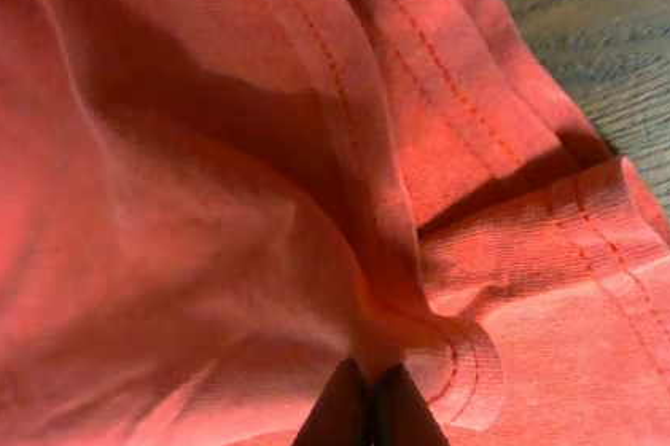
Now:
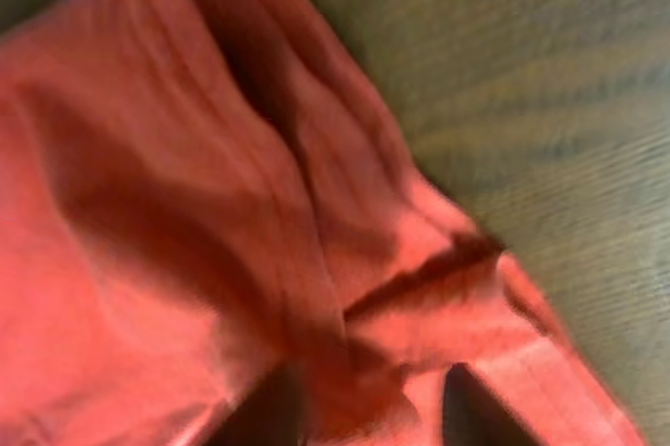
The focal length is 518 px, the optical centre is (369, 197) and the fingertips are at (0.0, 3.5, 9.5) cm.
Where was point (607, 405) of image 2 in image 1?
out of view
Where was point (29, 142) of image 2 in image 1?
[50, 30]
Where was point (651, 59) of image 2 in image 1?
out of view
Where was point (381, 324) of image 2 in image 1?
[465, 241]
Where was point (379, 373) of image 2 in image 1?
[459, 298]
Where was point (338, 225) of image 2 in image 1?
[419, 122]
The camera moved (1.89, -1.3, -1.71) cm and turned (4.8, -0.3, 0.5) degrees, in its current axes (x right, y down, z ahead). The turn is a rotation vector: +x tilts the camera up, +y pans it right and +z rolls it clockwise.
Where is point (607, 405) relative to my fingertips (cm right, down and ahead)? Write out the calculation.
Match in image 1: out of view, so can't triangulate
Depth by eye ≈ 12.6 cm
Right of the camera = (x - centre x) * depth / focal length = (607 - 369) * 12.6 / 518 = 5.8 cm
Down from the camera = (y - centre y) * depth / focal length = (405 - 197) * 12.6 / 518 = 5.1 cm
Offset = (right, down, depth) - fingertips = (5.8, 5.1, 12.6) - (0.0, 3.5, 9.5) = (5.8, 1.6, 3.1) cm
If I closed now, would that point be between the fingertips? no
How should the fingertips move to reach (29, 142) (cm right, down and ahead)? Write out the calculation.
Match in image 1: (50, 30)
Lens distortion: small
With the camera's turn undone = (50, 30) rotated by (-4.8, 0.3, -0.5) degrees = (60, 80)
Parallax in y = 80 - 142 = -62 px
Pixels from centre = 80 - 197 = -117 px
Depth = (focal length * move down - pixels from centre * move ahead) / parallax = (518 * (-1.3) - (-117) * (-1.71)) / (-62) = (-673.4 - 200.07) / (-62) = -873.47 / (-62) = 14.1 cm
Right of the camera = (x - centre x) * depth / focal length = (29 - 369) * 14.1 / 518 = -9.3 cm
Down from the camera = (y - centre y) * depth / focal length = (142 - 197) * 14.1 / 518 = -1.5 cm
Offset = (right, down, depth) - fingertips = (-9.3, -1.5, 14.1) - (0.0, 3.5, 9.5) = (-9.3, -5.0, 4.6) cm
If I closed now, would that point be between the fingertips? no
